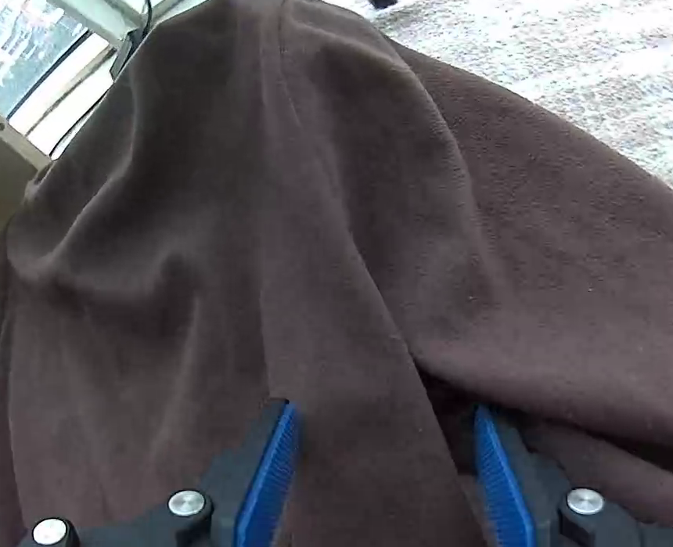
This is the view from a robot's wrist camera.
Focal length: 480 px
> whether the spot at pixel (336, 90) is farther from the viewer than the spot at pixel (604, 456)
Yes
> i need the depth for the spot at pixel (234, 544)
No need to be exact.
67 mm
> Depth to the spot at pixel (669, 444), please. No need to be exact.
80 mm
